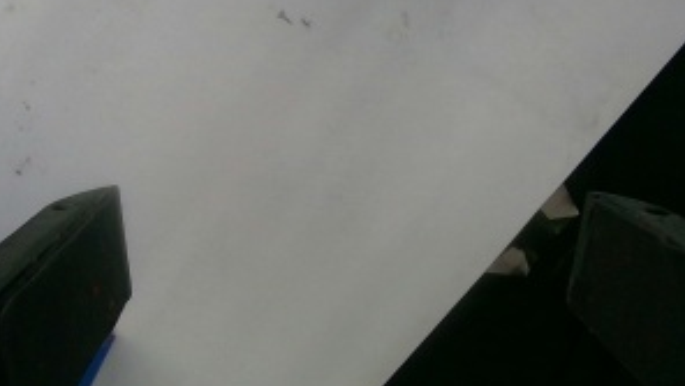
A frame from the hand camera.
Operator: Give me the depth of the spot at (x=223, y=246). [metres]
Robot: 0.269 metres.
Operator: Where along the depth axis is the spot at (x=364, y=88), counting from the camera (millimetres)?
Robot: 262 millimetres.
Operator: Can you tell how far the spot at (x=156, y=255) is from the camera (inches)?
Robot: 10.3 inches.
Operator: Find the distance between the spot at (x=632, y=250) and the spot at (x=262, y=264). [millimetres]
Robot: 217 millimetres.
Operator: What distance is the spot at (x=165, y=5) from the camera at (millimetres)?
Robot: 224 millimetres.
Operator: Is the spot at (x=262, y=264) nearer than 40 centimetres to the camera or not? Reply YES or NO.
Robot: YES.
